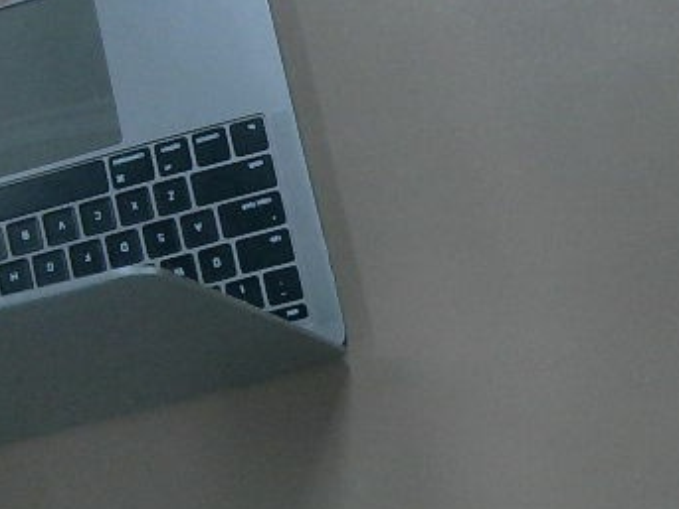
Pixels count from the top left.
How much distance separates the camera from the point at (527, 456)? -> about 41.0 centimeters
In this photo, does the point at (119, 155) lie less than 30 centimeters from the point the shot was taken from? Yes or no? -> no
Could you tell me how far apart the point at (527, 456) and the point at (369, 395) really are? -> about 7.9 centimeters
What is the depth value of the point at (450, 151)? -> about 43.6 centimeters
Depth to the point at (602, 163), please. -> about 41.9 centimeters
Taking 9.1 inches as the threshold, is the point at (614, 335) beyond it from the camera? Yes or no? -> yes
